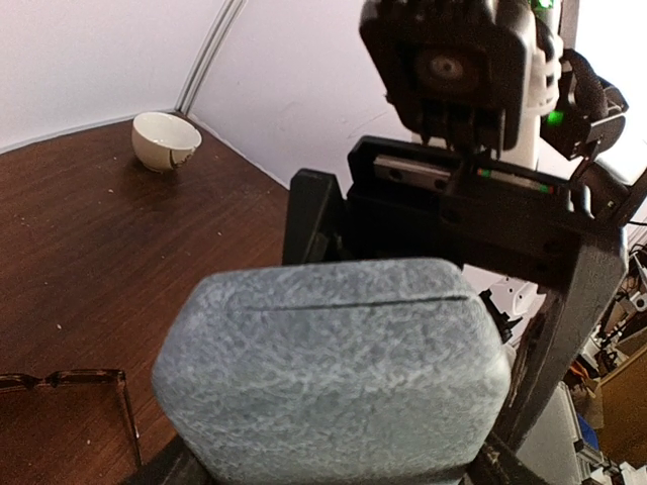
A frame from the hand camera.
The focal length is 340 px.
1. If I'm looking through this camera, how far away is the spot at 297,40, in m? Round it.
It's about 0.61 m away.
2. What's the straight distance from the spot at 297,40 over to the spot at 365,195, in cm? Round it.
Roughly 63 cm.
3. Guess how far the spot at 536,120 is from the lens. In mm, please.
Somewhere near 97 mm.
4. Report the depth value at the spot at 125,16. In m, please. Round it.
Depth: 0.39 m.
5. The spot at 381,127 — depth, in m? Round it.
Looks like 0.64 m.
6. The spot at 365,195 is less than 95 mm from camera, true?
Nope
